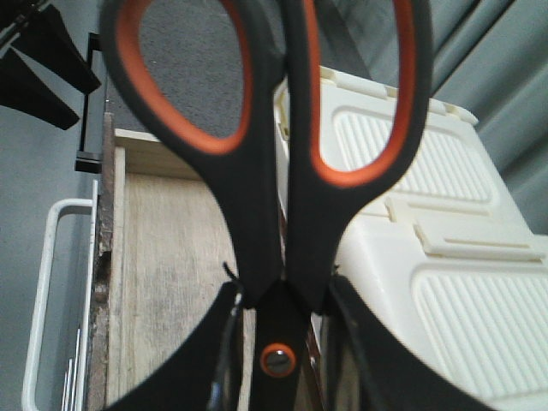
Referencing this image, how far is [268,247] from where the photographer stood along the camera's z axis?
0.336 ft

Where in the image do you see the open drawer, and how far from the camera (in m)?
(172, 274), 0.385 m

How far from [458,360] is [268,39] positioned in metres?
0.239

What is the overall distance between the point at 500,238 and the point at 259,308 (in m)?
0.309

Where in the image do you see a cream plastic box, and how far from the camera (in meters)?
(428, 223), 0.329 meters

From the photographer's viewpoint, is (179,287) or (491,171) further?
(491,171)

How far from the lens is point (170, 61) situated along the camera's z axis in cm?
71.1

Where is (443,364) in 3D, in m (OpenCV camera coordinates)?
(0.098, 0.099, 0.249)

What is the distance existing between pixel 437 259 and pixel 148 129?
0.862 ft

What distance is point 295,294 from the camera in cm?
10.6

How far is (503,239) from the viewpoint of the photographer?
0.352 m

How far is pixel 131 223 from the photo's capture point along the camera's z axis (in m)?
0.400

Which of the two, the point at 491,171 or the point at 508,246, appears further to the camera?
the point at 491,171

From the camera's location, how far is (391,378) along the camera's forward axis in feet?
0.229

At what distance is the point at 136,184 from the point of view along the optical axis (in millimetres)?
428

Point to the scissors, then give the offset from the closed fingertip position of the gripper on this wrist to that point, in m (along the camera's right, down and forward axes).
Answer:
(274, 171), offset (-0.001, -0.038, -0.020)

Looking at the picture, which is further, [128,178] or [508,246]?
[128,178]

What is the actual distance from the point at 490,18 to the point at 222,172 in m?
0.965

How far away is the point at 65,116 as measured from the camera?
1.158ft

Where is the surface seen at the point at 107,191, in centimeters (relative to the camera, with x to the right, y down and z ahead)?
(-13.7, -0.4, 34.0)
